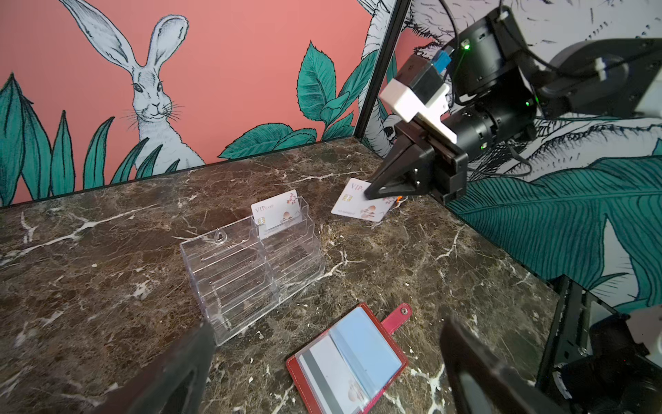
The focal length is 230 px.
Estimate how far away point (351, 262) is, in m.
0.467
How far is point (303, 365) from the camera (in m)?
0.314
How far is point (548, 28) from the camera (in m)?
0.493
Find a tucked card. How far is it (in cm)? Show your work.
Pixel: (332, 379)
Edge pixels: (314, 391), (350, 369)
Apparent span = √((350 − 314)² + (391 − 369)²) = 42 px
Physical span ≈ 5.5 cm
Distance = focal length × physical span ÷ apparent span = 230 × 5.5 ÷ 42 = 30.1 cm
